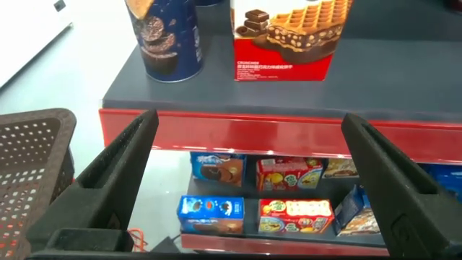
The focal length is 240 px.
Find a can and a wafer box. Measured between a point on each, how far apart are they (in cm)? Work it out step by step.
Can: at (164, 18), depth ≈ 20.2 cm
Wafer box: at (286, 31), depth ≈ 20.8 cm
Offset in the image plane ≈ 10.6 cm
Depth offset = 20.8 - 20.2 = 0.6 cm
Distance = sqrt(offset in the image plane^2 + depth offset^2) = sqrt(10.6^2 + 0.6^2) = 10.6 cm
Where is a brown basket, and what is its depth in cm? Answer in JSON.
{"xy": [36, 132], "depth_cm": 31.1}
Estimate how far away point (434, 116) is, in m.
0.219
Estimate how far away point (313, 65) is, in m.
0.235
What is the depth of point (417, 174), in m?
0.086
